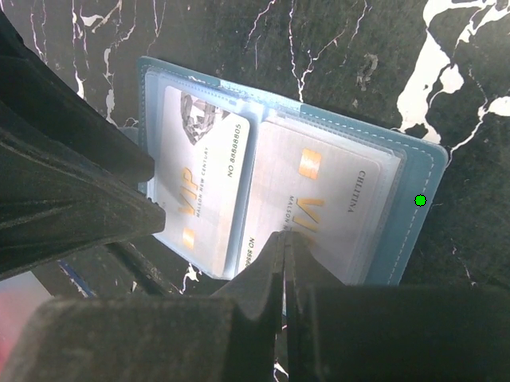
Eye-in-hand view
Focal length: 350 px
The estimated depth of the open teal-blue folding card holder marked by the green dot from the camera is 0.126 m.
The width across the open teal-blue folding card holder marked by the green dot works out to 0.072 m.
